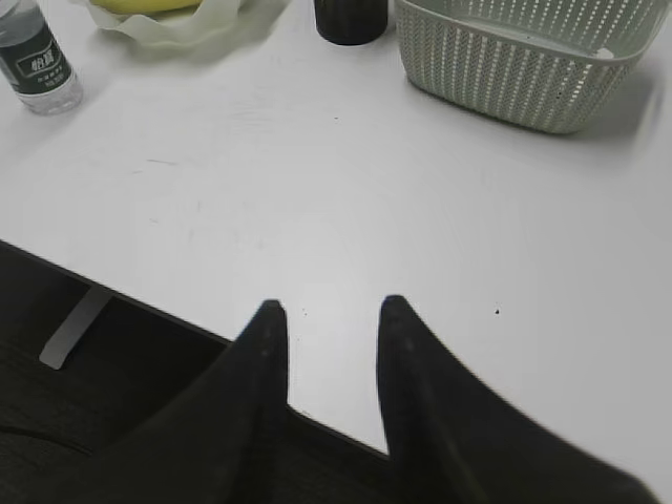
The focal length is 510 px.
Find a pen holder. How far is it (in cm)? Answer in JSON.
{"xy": [350, 19], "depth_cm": 50.5}
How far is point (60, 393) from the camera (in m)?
1.030
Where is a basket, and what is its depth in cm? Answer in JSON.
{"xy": [526, 53], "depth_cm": 37.9}
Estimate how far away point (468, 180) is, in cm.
42.0
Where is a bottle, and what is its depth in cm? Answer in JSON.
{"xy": [38, 57], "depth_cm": 45.1}
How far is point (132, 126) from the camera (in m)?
0.480
